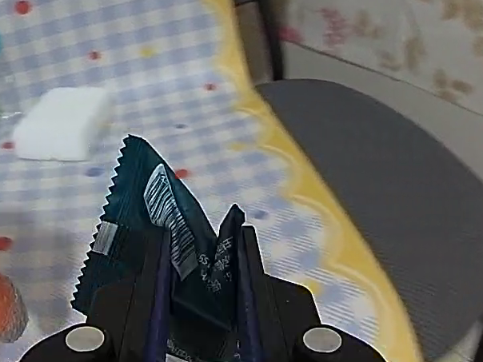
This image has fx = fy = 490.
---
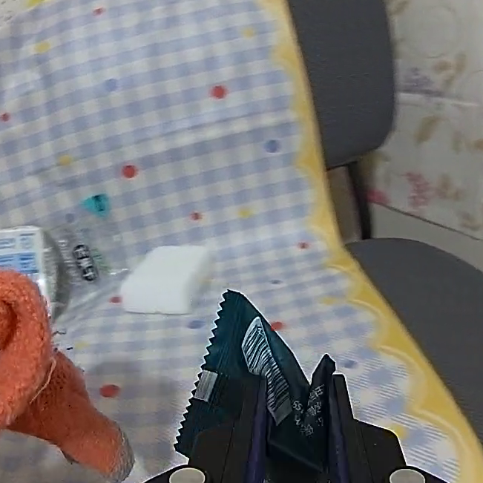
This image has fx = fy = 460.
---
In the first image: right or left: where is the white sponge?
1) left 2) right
1)
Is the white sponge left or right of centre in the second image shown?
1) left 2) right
1)
